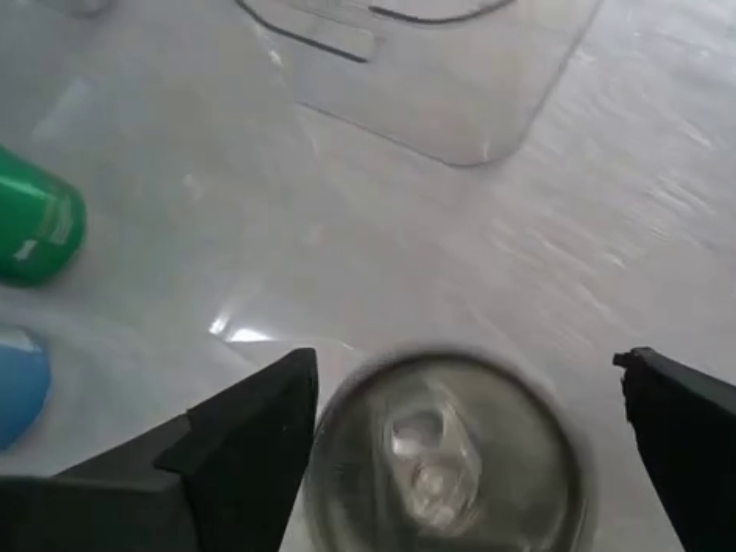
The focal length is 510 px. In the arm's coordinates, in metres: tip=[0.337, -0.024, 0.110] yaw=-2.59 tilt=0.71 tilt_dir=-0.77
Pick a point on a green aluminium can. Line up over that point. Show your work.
Green aluminium can: pixel (0, 211)
Going straight down, the gripper lands at: (506, 412)
Error right in the picture: about -0.226 m
Error up in the picture: about 0.089 m
Picture right, in the arm's axes = (cos(yaw), sin(yaw)) = (cos(-2.59), sin(-2.59)) = (-0.852, -0.524)
Picture up, in the arm's axes = (-sin(yaw), cos(yaw)) = (0.524, -0.852)
Move = error right * picture right + error up * picture up = -0.226 * (-0.852, -0.524) + 0.089 * (0.524, -0.852) = (0.239, 0.043) m
New position = tip + move = (0.337, -0.024) + (0.239, 0.043) = (0.576, 0.019) m
Length of the move = sqrt(0.239^2 + 0.043^2) = 0.243 m
Already lined up (within 0.02 m)? 0.243 >= 0.02, so no
